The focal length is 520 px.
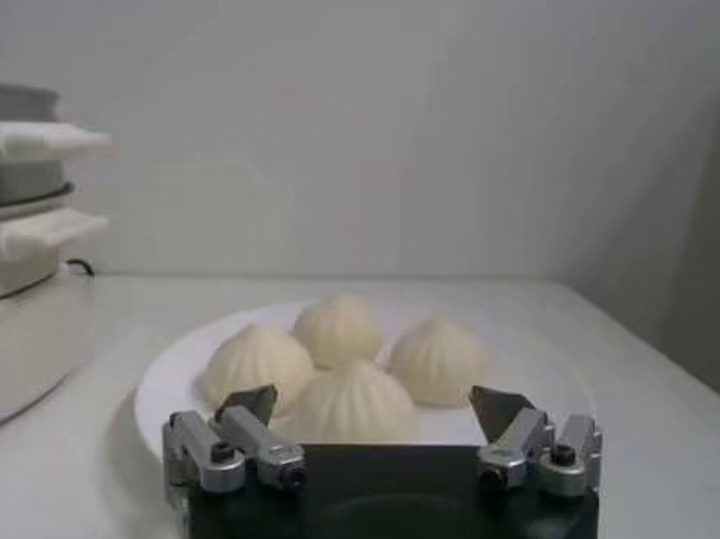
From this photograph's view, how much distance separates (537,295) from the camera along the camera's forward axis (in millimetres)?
686

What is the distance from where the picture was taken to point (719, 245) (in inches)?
28.49

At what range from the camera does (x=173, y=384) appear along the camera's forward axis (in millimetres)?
373

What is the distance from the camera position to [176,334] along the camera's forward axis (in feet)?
1.730

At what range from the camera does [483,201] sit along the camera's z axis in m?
0.683

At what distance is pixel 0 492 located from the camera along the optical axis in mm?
298

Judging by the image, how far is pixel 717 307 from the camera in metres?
0.757

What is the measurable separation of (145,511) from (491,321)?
42.2 centimetres

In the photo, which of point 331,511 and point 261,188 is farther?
point 261,188

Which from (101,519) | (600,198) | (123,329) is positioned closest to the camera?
(101,519)

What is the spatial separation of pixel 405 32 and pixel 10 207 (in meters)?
0.470

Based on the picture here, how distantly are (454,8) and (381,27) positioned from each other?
87 mm

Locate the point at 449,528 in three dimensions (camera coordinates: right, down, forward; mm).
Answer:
(22, 64, 125)

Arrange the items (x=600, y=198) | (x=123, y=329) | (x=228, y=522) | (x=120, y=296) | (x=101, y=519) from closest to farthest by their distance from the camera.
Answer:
(x=228, y=522)
(x=101, y=519)
(x=123, y=329)
(x=120, y=296)
(x=600, y=198)

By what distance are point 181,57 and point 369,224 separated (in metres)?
0.305

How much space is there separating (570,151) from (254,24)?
1.384 feet

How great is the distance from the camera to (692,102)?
65.7 centimetres

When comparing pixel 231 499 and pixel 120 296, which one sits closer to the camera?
pixel 231 499

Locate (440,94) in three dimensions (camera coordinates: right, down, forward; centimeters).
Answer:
(9.8, -21.5, 63.5)

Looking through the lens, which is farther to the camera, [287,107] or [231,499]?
[287,107]

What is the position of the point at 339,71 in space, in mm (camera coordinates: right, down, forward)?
(-25, -238, 619)

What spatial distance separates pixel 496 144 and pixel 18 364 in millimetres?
562

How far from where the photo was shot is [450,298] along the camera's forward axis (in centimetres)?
66.0
